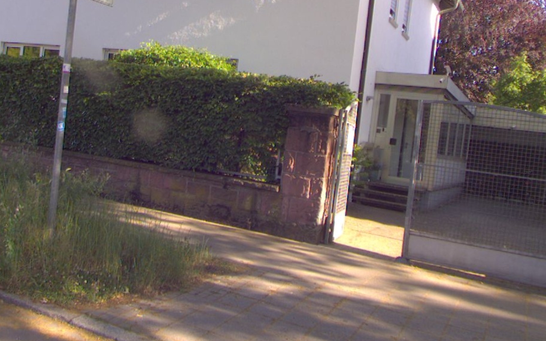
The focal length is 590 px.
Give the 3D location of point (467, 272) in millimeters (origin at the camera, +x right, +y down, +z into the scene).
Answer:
(2351, 1188, 7585)

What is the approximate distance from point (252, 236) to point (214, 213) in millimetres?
927

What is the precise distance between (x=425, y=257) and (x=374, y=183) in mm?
6622

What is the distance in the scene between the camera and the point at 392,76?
48.3ft

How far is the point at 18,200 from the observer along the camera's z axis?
18.5ft

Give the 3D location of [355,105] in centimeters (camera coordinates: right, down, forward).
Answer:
(120, -93, 888)

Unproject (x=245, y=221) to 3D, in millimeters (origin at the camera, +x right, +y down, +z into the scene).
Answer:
(-411, 689, 8432)

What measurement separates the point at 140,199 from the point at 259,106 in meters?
2.43

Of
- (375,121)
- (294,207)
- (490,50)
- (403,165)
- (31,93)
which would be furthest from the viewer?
(490,50)

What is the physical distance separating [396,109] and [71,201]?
1006 cm

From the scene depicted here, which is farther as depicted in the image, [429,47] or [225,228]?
[429,47]

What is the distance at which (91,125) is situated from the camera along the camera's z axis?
948cm

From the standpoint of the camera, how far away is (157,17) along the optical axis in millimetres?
14980

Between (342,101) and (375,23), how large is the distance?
21.5 ft

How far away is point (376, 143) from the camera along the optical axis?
1499 centimetres

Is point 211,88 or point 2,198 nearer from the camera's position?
point 2,198

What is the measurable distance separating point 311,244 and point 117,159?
3562 mm

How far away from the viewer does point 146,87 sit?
906 cm

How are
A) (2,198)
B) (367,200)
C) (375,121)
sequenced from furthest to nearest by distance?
(375,121) > (367,200) > (2,198)

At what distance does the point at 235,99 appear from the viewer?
8498 millimetres

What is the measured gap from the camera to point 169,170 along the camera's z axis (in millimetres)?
8916

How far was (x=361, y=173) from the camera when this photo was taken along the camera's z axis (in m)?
12.3

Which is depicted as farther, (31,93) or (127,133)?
(31,93)
